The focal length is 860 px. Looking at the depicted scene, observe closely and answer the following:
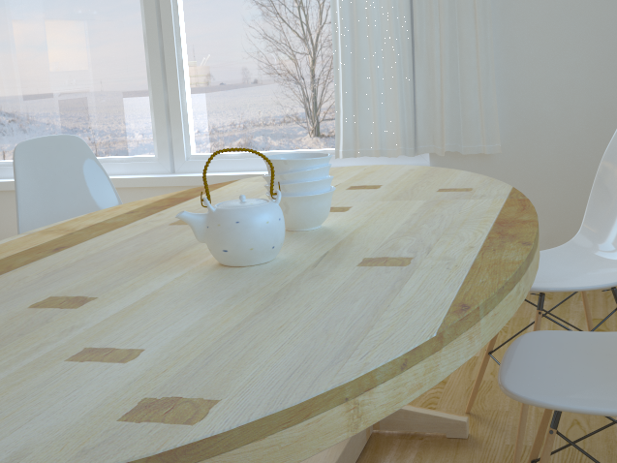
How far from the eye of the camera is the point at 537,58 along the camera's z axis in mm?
3739

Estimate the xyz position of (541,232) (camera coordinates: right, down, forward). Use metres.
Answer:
(1.07, 0.01, 3.90)

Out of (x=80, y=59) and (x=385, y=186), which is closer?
(x=385, y=186)

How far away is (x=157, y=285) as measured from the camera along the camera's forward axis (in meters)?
1.48

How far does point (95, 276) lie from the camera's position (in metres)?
1.58

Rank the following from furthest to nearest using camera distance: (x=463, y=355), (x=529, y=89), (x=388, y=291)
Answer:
(x=529, y=89)
(x=388, y=291)
(x=463, y=355)

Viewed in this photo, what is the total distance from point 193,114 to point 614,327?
2.33 m

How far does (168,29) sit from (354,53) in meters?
1.02

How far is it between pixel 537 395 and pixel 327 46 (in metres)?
2.88

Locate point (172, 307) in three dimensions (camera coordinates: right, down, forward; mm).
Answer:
(-205, 114, 1337)

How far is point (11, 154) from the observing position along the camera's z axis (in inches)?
190

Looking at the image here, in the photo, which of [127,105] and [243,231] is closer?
[243,231]

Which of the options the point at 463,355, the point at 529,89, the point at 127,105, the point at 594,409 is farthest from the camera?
the point at 127,105

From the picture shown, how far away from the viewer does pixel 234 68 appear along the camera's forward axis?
169 inches

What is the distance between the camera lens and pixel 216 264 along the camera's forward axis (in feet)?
5.22

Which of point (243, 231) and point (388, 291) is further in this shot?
point (243, 231)

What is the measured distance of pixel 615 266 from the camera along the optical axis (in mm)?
2322

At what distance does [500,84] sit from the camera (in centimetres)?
381

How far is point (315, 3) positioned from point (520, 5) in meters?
1.00

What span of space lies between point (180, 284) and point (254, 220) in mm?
168

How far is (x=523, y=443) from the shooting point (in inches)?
94.0

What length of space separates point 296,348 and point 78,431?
0.30m

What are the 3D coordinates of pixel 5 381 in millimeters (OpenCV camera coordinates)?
(-364, 179, 1080)
